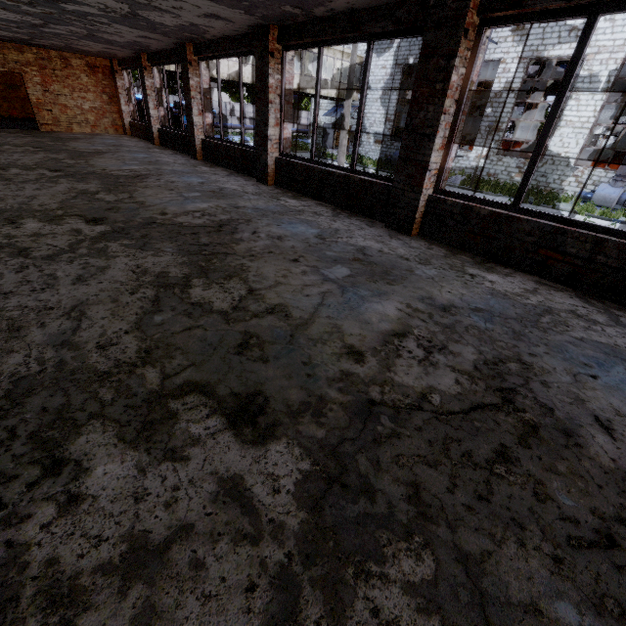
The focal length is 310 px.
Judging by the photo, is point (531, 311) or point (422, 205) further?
point (422, 205)

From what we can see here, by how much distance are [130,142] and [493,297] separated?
644 inches

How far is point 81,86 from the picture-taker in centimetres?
1514

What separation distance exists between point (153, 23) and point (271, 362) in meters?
9.70

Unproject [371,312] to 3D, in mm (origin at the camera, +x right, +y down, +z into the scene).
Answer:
(583, -5, 3137)

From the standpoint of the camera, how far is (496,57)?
19.5 meters

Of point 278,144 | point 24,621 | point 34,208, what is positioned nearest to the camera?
point 24,621

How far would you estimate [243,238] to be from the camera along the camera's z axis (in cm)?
466

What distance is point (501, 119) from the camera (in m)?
20.2

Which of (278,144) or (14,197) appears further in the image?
(278,144)

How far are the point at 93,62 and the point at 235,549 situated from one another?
21489 mm

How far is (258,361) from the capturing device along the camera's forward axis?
237 cm

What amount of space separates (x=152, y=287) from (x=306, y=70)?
31.8 meters

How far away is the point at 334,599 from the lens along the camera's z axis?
1231mm

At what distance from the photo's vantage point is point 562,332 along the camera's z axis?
3137 millimetres

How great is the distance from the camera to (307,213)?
20.2ft

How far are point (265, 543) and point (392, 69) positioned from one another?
1239 inches

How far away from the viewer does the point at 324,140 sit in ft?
103

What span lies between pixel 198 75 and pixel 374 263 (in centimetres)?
997

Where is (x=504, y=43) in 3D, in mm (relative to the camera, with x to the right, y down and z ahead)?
(11617, -16371, 19016)

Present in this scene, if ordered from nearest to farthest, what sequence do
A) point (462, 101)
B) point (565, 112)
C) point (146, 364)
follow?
point (146, 364)
point (462, 101)
point (565, 112)

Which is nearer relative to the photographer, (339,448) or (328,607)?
(328,607)

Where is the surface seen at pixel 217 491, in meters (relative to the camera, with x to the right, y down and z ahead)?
(-0.47, 0.88, 1.54)
